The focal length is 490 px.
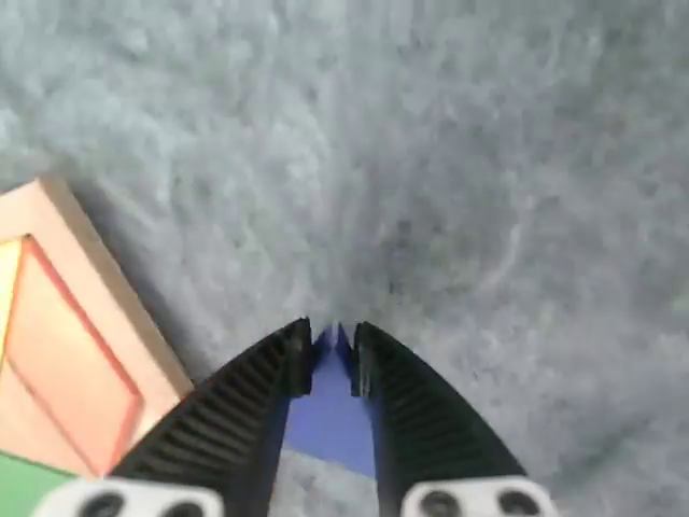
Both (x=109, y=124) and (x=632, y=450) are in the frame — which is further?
(x=632, y=450)

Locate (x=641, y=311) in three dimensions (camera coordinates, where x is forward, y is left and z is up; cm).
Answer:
(12.9, -7.9, -1.5)

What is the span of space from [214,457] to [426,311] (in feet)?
0.227

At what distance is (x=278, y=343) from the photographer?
0.115 meters

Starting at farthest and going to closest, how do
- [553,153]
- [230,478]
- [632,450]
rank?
1. [632,450]
2. [553,153]
3. [230,478]

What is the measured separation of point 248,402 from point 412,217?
59 millimetres

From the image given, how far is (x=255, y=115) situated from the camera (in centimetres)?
11.5

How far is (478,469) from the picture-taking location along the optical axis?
81 mm

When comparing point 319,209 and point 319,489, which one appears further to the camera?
point 319,489

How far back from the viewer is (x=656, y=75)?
0.108 m

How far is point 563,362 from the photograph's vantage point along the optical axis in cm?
13.6

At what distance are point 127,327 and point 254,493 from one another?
2.48 inches

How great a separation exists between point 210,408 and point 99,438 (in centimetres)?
6.6

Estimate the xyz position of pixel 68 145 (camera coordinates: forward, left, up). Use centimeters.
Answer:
(11.9, 6.6, 2.6)

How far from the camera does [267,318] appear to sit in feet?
0.445

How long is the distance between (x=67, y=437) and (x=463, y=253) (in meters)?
0.122

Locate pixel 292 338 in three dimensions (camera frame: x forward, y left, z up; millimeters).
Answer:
(115, 11, -20)

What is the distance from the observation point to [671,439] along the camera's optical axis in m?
0.144

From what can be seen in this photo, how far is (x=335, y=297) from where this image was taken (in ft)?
0.434

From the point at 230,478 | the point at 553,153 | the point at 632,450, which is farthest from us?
the point at 632,450

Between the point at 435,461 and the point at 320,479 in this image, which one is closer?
the point at 435,461

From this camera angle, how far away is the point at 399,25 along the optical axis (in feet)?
0.350

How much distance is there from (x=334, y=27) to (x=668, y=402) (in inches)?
5.33
